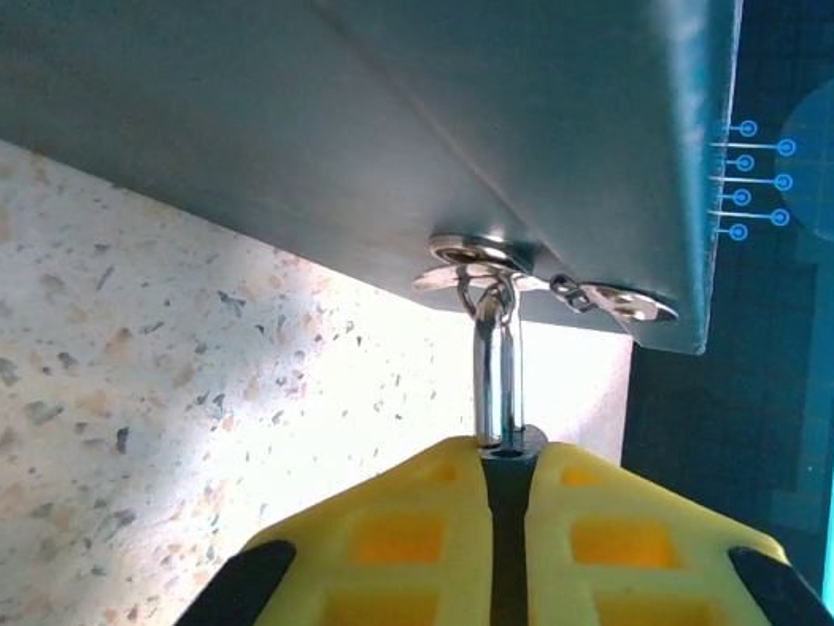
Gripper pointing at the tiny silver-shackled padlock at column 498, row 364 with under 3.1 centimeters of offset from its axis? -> Yes.
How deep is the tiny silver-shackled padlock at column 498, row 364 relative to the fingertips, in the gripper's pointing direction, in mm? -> About 6 millimeters.
